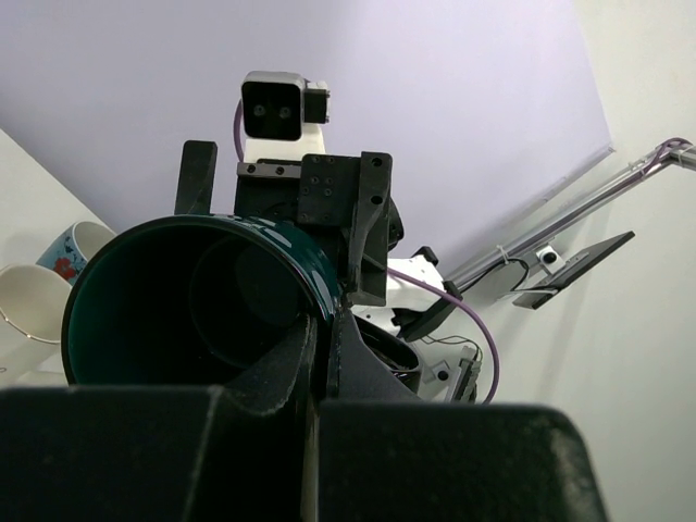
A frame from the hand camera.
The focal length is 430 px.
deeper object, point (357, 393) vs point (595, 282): point (595, 282)
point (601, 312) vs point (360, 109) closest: point (360, 109)
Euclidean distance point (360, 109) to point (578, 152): 18.1 in
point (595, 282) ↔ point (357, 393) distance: 48.0 in
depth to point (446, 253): 36.0 in
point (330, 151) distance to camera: 30.3 in
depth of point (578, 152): 33.6 in
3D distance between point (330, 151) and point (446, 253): 13.3 in
